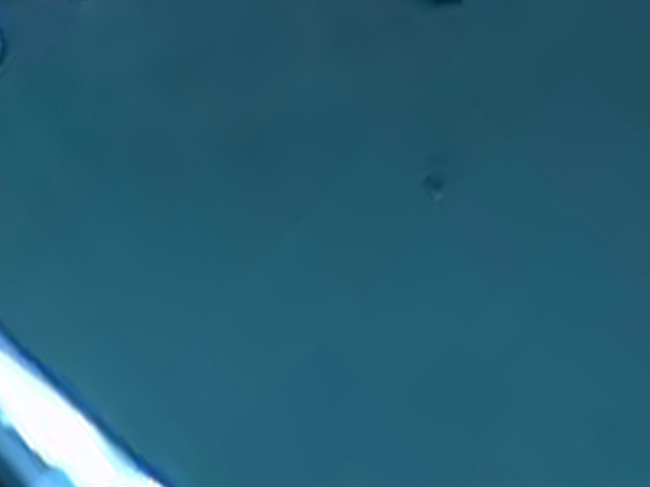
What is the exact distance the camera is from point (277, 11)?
75.9cm

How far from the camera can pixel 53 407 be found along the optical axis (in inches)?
22.92

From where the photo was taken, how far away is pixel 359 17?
2.473 feet

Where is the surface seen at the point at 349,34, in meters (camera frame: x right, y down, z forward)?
(0.009, -0.078, 0.750)

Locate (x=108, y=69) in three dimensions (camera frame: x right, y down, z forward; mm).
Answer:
(-82, -66, 771)

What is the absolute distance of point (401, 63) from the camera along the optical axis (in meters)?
0.747

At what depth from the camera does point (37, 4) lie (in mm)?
767

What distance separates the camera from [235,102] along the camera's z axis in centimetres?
75.9

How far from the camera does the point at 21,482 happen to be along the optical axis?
1.838 ft

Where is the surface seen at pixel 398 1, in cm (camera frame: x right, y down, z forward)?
(2.8, -9.1, 76.3)

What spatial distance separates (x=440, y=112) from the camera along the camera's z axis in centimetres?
74.0

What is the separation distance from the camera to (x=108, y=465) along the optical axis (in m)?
0.571
